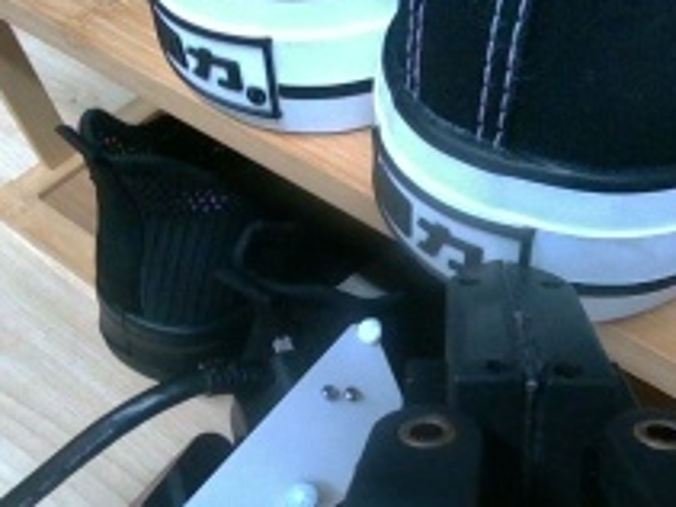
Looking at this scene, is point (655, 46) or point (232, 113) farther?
point (232, 113)

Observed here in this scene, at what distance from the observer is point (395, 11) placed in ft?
0.420

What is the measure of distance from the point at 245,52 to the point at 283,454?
8.2 cm

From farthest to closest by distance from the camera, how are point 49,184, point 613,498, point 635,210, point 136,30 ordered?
1. point 49,184
2. point 136,30
3. point 635,210
4. point 613,498

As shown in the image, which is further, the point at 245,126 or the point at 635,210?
the point at 245,126

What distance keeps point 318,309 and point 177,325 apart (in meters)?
0.109

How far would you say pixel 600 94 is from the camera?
0.090 m

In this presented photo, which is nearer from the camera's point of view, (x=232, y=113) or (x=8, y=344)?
(x=232, y=113)

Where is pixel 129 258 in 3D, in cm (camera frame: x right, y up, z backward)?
(-7.7, -0.2, -27.6)

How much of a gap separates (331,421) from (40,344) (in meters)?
0.240

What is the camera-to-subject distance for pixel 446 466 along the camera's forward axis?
6.8cm

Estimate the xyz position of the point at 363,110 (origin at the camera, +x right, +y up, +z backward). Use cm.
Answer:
(0.6, 2.9, -14.4)

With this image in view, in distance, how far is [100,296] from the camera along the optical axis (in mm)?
306

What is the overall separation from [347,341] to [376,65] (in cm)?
7.7

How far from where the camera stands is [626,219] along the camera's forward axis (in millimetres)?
90

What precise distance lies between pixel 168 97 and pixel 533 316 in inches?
4.34

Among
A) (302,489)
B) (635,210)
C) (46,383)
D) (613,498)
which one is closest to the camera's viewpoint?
(613,498)

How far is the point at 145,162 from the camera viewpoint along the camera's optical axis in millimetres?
243

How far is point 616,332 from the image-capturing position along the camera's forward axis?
105mm

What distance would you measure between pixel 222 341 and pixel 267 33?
0.184 meters

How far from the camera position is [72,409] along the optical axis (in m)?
0.331

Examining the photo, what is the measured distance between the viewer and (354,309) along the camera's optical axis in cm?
19.7

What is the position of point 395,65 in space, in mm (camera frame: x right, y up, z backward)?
(9, 28, -105)
